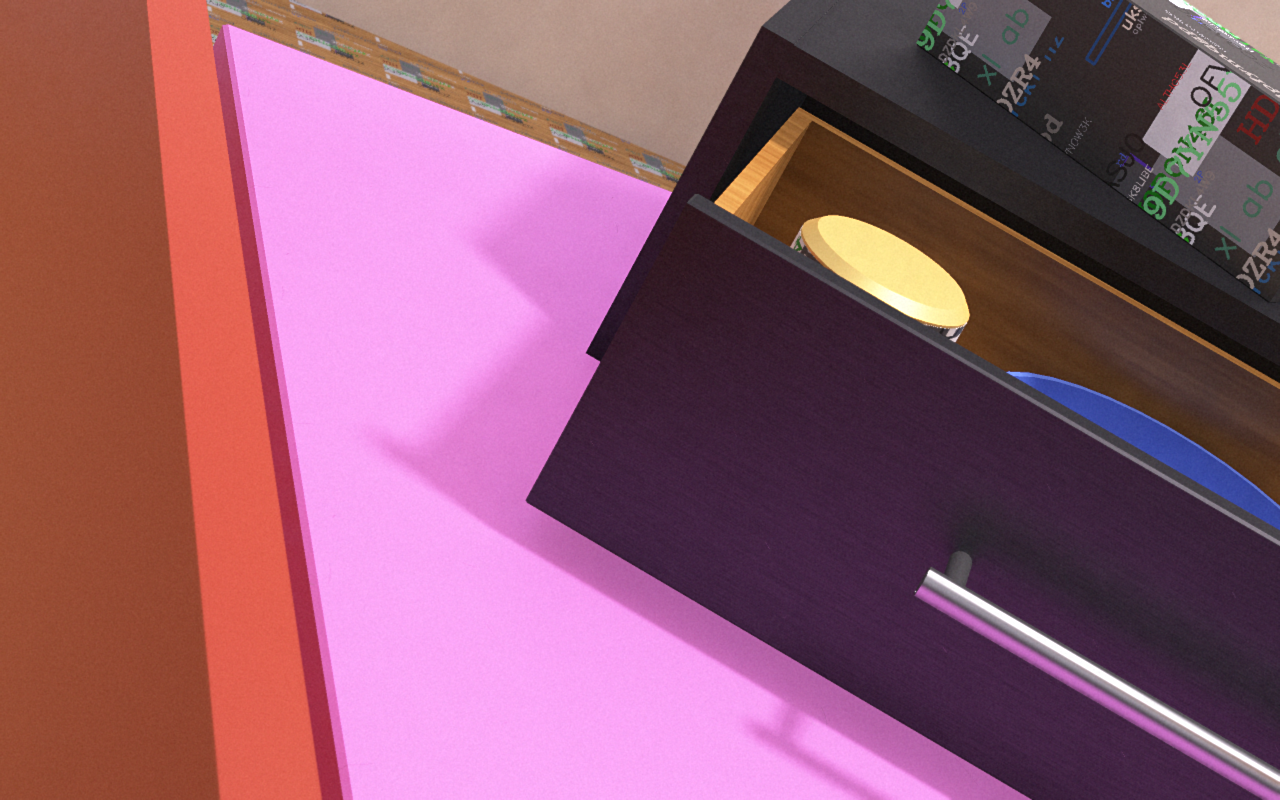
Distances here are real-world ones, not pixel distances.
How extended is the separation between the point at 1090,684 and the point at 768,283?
165 millimetres

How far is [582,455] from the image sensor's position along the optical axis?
2.773 feet

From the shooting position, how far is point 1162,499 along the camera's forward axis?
31.53 inches

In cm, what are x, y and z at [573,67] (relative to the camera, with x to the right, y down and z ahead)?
(-11.3, -56.6, 421.4)

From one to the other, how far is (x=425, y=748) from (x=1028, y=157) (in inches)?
15.61

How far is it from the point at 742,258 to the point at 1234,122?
0.892 feet

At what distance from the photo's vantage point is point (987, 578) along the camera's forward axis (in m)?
0.824

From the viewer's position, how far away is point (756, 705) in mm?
845

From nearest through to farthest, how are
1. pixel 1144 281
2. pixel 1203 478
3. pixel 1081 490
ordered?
1. pixel 1081 490
2. pixel 1144 281
3. pixel 1203 478

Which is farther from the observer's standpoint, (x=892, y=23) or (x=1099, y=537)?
(x=892, y=23)

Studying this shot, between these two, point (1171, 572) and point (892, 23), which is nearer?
point (1171, 572)

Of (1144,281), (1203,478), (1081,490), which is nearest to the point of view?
(1081,490)

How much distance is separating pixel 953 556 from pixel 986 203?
1.413ft

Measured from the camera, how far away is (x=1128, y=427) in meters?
1.032

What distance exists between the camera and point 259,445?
546mm

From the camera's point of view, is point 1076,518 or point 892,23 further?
point 892,23

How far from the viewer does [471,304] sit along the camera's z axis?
1.018 meters

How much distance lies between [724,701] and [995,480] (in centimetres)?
11.9

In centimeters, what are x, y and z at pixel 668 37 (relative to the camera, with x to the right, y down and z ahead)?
(4.8, -61.6, 420.7)

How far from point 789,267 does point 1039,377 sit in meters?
0.235

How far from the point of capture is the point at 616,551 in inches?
33.60

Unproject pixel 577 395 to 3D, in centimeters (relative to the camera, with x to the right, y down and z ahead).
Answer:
(-2.5, -0.2, 99.1)

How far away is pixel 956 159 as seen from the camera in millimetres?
968
